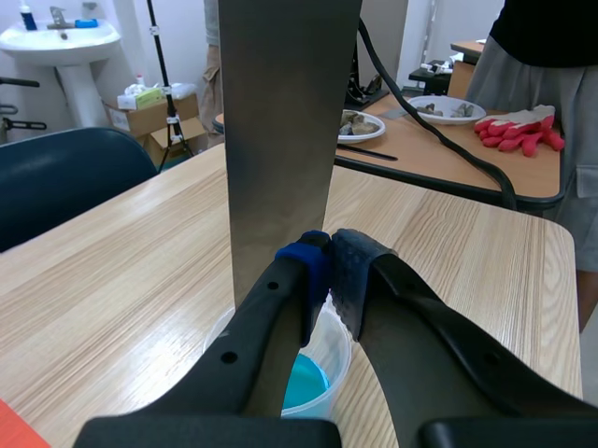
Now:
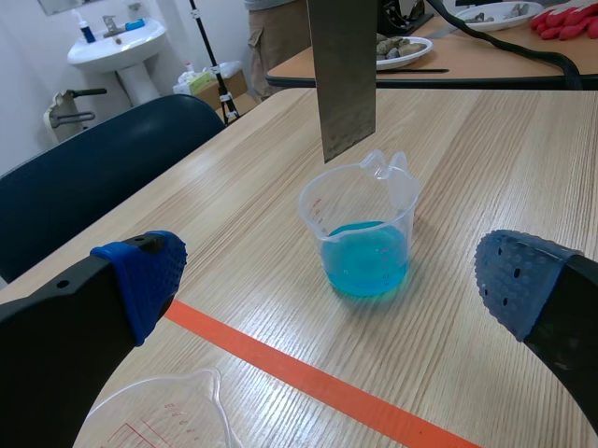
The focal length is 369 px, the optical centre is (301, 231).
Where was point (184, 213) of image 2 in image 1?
[79, 285]
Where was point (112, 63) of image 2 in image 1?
[51, 58]
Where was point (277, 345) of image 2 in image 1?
out of view
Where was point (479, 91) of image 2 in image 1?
[424, 190]
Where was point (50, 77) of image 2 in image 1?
out of view
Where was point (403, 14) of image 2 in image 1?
[361, 85]
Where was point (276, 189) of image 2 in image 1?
[196, 273]
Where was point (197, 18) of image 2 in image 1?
[156, 35]
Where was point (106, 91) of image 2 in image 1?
[39, 84]
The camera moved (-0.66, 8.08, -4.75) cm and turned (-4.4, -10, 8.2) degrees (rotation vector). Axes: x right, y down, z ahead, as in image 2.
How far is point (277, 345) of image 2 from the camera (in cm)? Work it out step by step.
In image 1: out of view, so can't triangulate
Depth: about 29.8 cm
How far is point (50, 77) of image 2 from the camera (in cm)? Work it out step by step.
In image 1: out of view, so can't triangulate
Depth: about 212.0 cm
